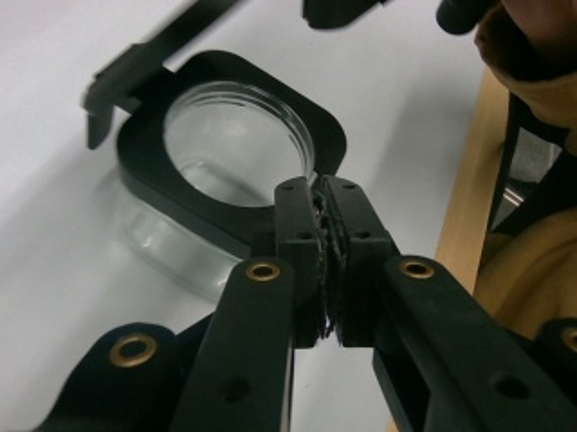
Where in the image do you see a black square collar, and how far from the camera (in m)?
column 166, row 193, 0.13 m
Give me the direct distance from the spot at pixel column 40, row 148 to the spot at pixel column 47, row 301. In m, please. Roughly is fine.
0.08 m
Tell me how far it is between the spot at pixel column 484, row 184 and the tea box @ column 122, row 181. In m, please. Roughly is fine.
not visible
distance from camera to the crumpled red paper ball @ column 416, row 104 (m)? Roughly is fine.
crumpled red paper ball not found
